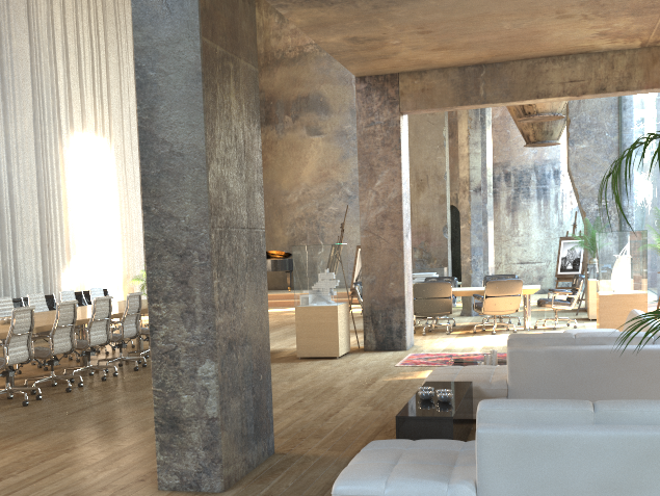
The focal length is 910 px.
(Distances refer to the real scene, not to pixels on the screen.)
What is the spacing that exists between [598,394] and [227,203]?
3.41 metres

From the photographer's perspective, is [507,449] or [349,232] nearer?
[507,449]

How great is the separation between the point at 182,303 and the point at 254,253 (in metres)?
0.90

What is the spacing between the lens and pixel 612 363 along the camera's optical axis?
7228 millimetres

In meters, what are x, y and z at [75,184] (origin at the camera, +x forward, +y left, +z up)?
(20.88, 5.86, 1.46)

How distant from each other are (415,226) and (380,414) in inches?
478

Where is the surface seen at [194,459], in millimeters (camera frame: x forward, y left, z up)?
(5544, 838, -1310)

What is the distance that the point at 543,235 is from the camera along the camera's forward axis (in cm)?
2579

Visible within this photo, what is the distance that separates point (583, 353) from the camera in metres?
7.28

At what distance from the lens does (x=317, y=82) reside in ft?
88.9

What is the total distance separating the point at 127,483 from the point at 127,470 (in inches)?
14.2

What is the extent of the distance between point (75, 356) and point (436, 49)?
6.51m

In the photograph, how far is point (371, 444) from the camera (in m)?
5.14

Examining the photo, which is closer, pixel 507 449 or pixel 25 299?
pixel 507 449

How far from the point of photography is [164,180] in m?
5.57

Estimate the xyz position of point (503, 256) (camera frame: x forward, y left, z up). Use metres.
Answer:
(25.92, -4.79, -0.27)

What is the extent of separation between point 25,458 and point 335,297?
38.8 m

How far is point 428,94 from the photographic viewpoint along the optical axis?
12.9 m

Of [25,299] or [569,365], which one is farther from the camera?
[25,299]

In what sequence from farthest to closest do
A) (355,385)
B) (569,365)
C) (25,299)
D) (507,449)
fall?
1. (25,299)
2. (355,385)
3. (569,365)
4. (507,449)

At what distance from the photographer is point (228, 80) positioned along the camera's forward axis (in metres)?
5.95

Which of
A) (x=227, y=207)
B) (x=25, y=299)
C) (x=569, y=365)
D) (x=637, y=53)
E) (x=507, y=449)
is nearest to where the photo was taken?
(x=507, y=449)

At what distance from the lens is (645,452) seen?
4045mm
